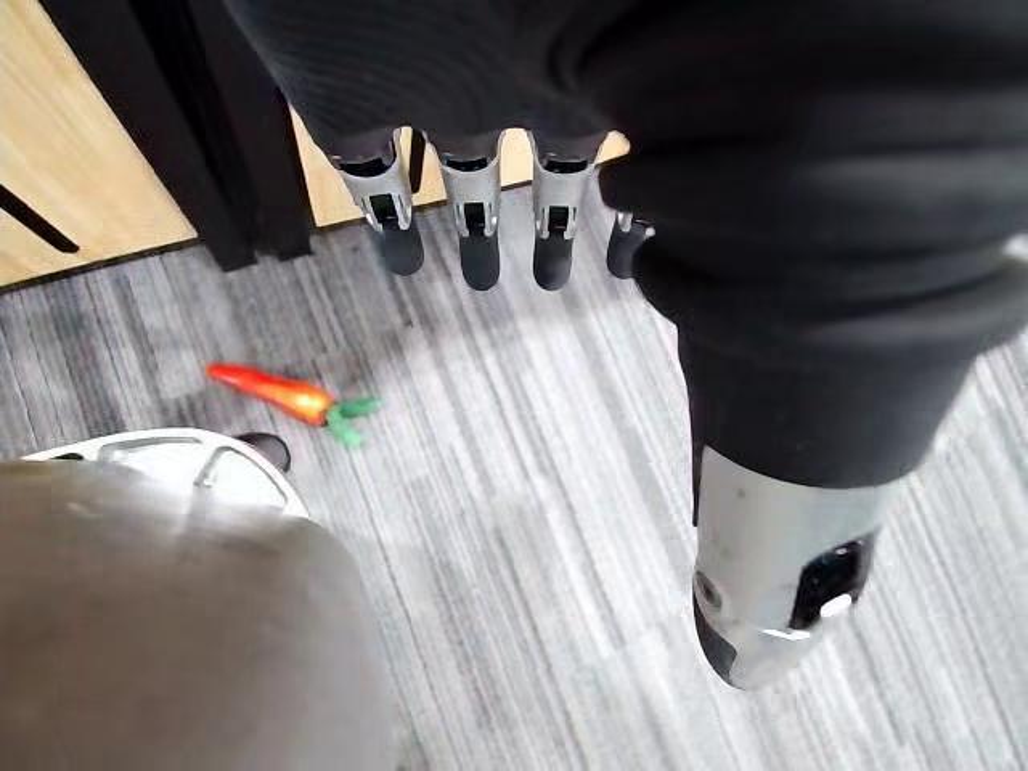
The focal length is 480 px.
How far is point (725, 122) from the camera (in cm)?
5.1
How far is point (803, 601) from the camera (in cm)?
8.5
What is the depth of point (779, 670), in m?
0.099
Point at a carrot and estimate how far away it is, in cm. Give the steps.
Location: (305, 400)
Edge pixels: (224, 363), (326, 411)
Size in the image = √((326 - 224)² + (411 - 363)²) = 113 px
Physical size ≈ 13.4 cm
Distance = focal length · physical size / size in the image = 480 · 13.4 / 113 = 56.9 cm
